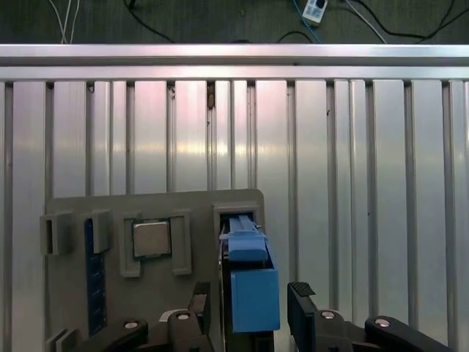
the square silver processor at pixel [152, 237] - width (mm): 32
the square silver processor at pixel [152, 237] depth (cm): 26.6
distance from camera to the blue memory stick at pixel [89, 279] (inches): 9.8
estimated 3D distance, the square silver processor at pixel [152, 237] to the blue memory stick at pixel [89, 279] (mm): 62
